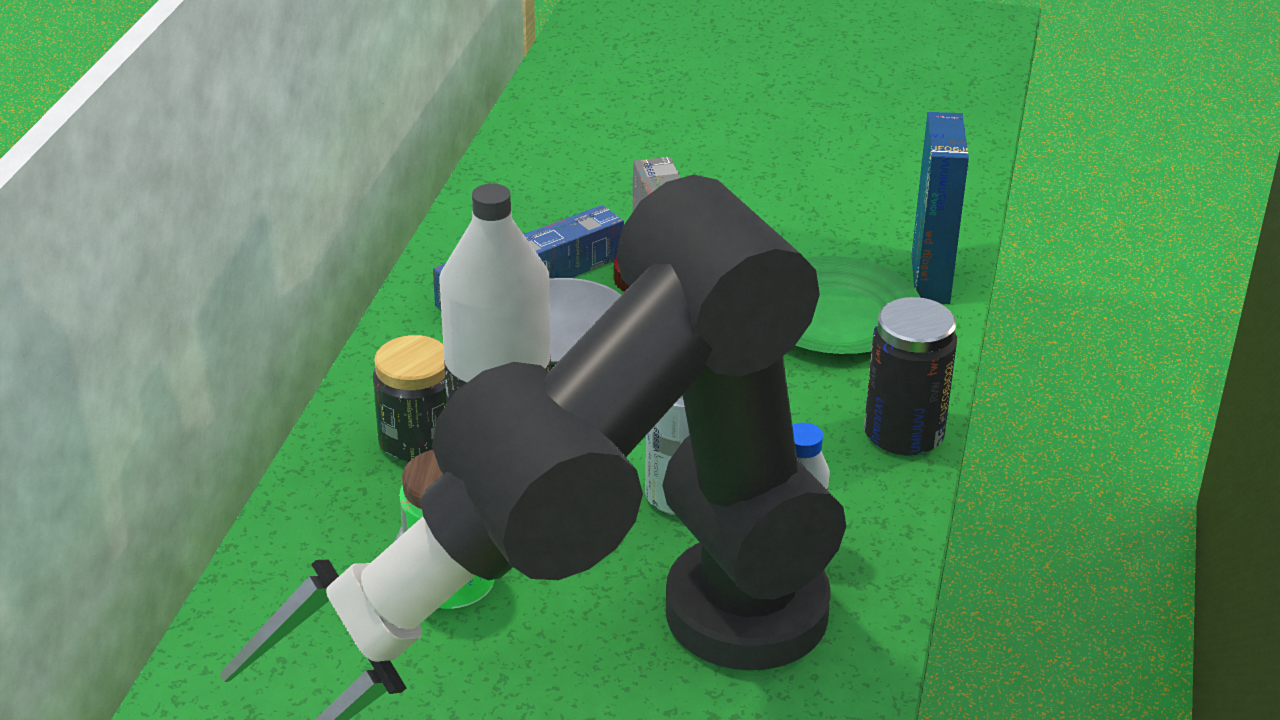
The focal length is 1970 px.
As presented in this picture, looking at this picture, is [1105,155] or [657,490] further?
[1105,155]

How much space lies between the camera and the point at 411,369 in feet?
5.60

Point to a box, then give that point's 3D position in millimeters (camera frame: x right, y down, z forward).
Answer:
(939, 205), at (289, -149, 1897)

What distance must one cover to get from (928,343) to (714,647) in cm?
34.2

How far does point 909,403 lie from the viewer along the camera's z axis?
172.9cm

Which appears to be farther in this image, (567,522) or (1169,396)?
(1169,396)

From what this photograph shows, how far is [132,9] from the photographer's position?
13.669 ft

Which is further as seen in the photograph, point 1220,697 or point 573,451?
point 1220,697

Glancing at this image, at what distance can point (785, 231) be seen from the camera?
6.793 ft

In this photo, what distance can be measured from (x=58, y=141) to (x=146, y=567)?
0.44 m

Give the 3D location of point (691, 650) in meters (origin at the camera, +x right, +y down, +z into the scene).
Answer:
(0.041, 0.230, 1.560)

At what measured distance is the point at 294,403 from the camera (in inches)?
81.08

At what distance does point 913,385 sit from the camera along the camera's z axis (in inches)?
67.60

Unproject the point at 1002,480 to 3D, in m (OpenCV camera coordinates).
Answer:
(0.542, 0.180, 2.942)

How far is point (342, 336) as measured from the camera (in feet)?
7.14

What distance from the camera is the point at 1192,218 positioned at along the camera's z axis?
354.3cm

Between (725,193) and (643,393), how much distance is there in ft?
0.57

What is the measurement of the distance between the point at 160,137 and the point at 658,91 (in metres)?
0.80
